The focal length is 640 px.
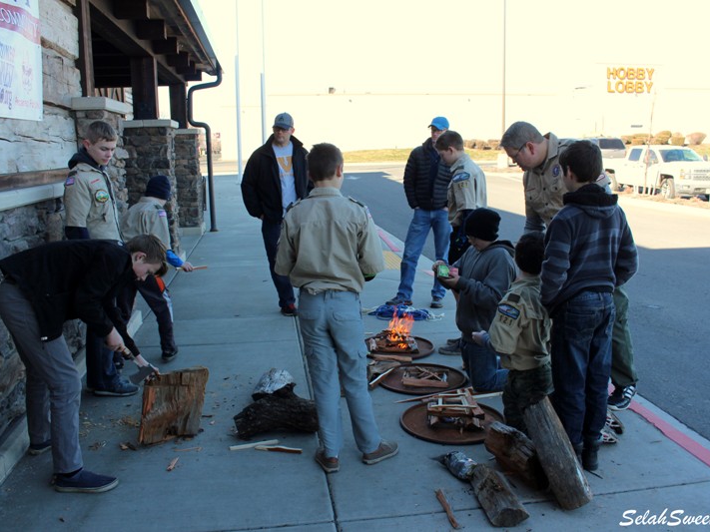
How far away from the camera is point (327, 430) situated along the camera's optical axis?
3773 millimetres

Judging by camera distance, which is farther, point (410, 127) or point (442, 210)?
point (410, 127)

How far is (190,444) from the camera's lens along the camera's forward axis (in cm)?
417

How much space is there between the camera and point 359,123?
62.3m

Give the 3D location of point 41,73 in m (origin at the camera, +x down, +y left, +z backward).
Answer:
(-1.42, 2.31, -4.78)

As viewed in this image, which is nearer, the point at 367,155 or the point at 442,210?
the point at 442,210

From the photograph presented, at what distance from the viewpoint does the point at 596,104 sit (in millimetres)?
44764

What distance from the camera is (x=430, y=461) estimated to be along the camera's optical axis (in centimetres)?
390

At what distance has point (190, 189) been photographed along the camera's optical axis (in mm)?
13125

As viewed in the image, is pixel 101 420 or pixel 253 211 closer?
pixel 101 420

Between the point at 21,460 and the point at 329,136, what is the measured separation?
59517mm

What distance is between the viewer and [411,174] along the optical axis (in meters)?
7.35

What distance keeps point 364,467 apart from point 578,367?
4.52 ft

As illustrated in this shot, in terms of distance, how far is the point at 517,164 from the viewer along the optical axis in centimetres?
461

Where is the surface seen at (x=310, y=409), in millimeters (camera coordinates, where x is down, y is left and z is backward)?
(950, 296, -4256)

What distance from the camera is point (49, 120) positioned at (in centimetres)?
513

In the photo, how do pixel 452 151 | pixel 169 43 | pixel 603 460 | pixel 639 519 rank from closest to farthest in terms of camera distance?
pixel 639 519, pixel 603 460, pixel 452 151, pixel 169 43

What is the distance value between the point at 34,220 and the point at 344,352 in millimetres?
2571

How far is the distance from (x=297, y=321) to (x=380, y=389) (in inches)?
83.6

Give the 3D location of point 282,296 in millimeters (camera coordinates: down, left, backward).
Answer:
(346, 813, -7199)

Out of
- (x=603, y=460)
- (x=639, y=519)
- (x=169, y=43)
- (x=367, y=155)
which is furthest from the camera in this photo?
(x=367, y=155)

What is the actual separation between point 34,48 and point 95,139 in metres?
0.75

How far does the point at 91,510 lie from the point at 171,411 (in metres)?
0.90
